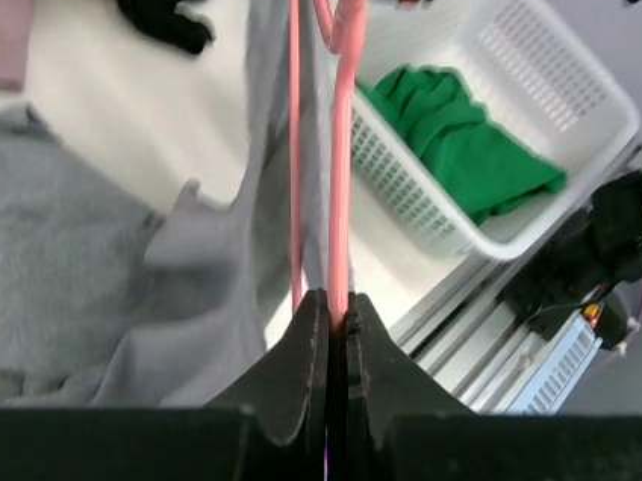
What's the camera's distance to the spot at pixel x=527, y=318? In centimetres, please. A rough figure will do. 59
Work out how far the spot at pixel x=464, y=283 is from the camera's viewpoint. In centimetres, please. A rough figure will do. 59
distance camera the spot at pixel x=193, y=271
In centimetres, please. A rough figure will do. 42
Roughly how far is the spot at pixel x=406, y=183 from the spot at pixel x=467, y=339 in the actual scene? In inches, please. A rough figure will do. 7
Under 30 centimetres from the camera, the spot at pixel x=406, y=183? no
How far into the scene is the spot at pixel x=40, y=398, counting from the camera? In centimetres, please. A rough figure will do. 38
